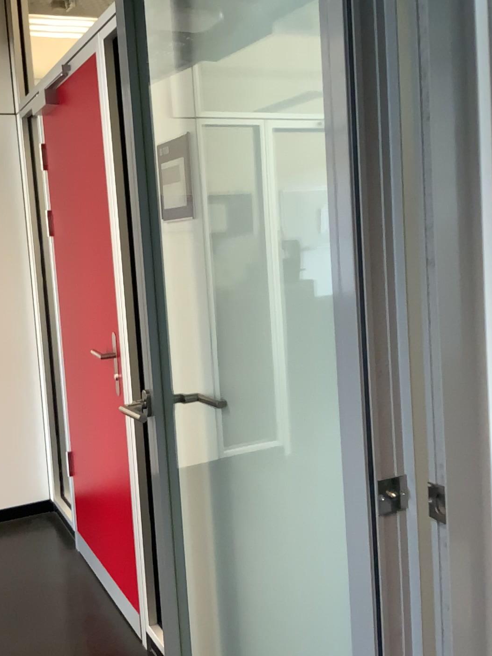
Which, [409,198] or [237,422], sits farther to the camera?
[237,422]

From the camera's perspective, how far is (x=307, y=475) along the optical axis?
151 centimetres

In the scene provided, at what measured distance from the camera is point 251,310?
5.42 ft

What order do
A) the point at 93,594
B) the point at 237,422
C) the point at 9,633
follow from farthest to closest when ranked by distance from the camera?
the point at 93,594 > the point at 9,633 > the point at 237,422

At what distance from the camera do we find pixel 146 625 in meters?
1.99

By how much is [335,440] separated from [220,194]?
2.12ft

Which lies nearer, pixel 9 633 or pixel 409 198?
pixel 409 198

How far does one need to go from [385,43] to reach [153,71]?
99cm

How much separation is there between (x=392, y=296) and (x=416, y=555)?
40 cm

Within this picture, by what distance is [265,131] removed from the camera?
4.92 feet

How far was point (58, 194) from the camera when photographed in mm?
3162

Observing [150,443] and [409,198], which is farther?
[150,443]

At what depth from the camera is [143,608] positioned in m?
2.04

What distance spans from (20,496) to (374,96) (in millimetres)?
3529

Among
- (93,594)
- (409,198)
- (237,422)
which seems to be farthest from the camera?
(93,594)

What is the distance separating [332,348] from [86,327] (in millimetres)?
1942

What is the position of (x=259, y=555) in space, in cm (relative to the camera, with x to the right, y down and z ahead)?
(3, 52, 175)

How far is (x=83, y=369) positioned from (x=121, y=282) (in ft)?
4.81

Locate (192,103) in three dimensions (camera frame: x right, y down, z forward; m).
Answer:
(-0.13, -0.55, 1.82)

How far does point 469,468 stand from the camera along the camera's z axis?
1040 mm

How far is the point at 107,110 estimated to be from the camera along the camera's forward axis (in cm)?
181

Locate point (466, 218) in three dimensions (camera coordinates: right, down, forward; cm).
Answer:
(29, -14, 101)

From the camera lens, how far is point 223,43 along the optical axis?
1628mm
